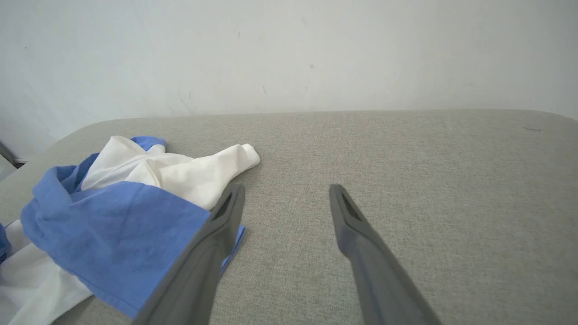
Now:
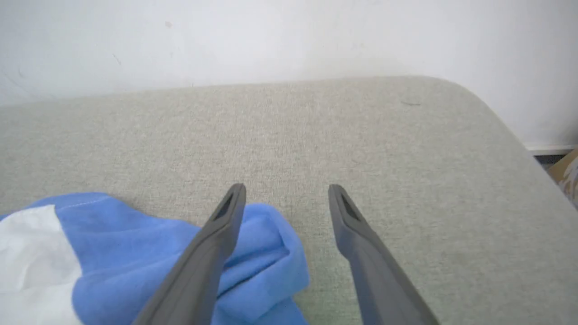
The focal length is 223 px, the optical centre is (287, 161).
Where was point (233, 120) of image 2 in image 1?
[380, 132]
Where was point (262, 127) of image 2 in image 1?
[407, 137]
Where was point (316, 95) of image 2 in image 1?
[443, 118]
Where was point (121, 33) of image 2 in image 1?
[274, 71]
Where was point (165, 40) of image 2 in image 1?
[305, 77]
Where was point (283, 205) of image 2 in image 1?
[445, 187]
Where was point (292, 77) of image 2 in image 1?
[401, 108]
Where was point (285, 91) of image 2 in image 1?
[415, 115]
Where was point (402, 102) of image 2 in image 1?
[524, 127]
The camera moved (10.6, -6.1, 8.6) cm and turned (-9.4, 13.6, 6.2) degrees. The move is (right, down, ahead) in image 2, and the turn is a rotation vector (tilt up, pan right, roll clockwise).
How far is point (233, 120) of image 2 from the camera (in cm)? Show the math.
Match in image 1: (380, 132)
Lens distortion: small
With the camera's turn undone = (380, 132) rotated by (9.4, -13.6, -6.2) degrees = (319, 90)
Shift in x = 319 − 233 = 86 px
Pixels from centre = 319 − 287 = 32 px
Depth = (focal length × move right − pixels from centre × move ahead) ÷ shift = (223 × 10.6 − 32 × 8.6) ÷ 86 = (2363.8 − 275.2) ÷ 86 = 2088.6 ÷ 86 = 24.3 cm
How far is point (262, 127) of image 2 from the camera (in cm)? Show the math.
Match in image 1: (407, 137)
Lens distortion: small
With the camera's turn undone = (407, 137) rotated by (9.4, -13.6, -6.2) degrees = (343, 93)
Shift in x = 343 − 262 = 81 px
Pixels from centre = 343 − 287 = 56 px
Depth = (focal length × move right − pixels from centre × move ahead) ÷ shift = (223 × 10.6 − 56 × 8.6) ÷ 81 = (2363.8 − 481.6) ÷ 81 = 1882.2 ÷ 81 = 23.2 cm
